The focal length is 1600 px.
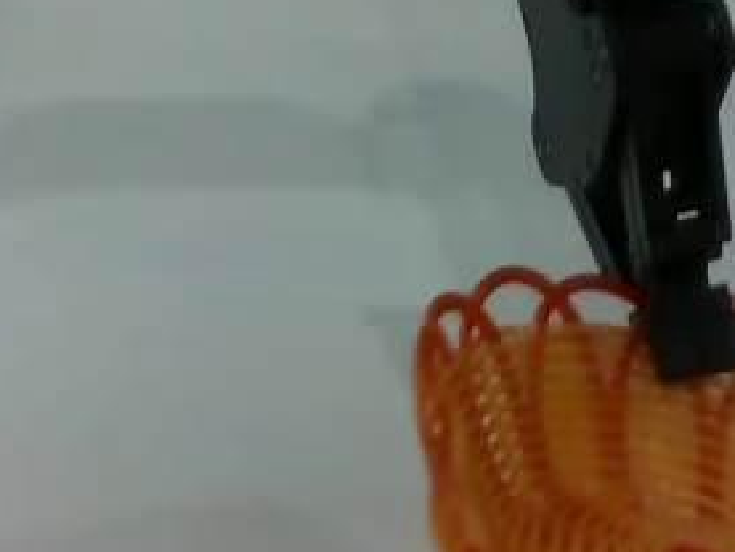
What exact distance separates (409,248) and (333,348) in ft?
0.206

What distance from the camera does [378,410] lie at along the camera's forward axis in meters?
0.438

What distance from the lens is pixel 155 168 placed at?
0.532 meters

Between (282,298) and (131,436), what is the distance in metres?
0.079

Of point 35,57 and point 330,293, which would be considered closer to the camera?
point 330,293

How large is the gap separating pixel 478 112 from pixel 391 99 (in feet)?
0.108

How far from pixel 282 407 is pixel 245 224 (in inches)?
3.68

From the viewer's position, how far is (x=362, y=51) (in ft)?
2.056

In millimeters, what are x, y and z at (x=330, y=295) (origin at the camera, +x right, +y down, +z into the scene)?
(-11, 6, 481)

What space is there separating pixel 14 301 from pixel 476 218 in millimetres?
156

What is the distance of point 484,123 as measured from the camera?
0.589m

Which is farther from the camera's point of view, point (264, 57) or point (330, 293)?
point (264, 57)

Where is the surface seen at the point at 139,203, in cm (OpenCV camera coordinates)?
(-7.3, -2.3, 51.3)

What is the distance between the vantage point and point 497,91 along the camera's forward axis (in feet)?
2.006

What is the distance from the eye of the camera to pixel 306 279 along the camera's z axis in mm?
488

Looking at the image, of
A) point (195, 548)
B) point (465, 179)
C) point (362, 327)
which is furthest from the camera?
point (465, 179)

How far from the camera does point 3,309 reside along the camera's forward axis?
456 millimetres

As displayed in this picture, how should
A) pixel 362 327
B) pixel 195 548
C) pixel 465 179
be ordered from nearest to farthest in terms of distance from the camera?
1. pixel 195 548
2. pixel 362 327
3. pixel 465 179

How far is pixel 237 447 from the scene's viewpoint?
41.9 cm

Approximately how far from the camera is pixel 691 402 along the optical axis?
0.396m

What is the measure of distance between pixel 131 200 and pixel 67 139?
0.141 ft

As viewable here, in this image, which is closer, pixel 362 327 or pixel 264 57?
pixel 362 327

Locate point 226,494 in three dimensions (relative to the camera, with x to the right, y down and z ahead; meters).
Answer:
(-0.035, 0.055, 0.402)
